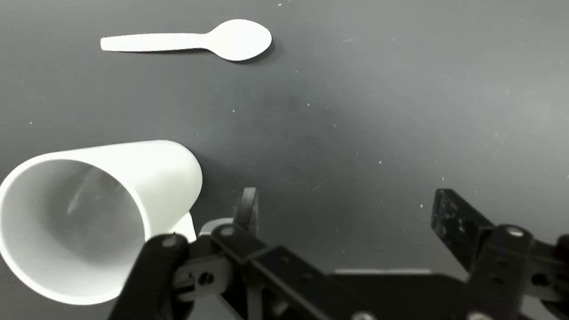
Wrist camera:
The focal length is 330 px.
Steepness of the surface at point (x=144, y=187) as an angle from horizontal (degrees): 87 degrees
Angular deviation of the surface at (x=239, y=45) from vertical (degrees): 89 degrees
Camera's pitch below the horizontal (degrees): 79 degrees
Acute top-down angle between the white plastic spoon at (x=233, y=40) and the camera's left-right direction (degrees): 0 degrees
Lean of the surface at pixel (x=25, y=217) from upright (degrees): 4 degrees
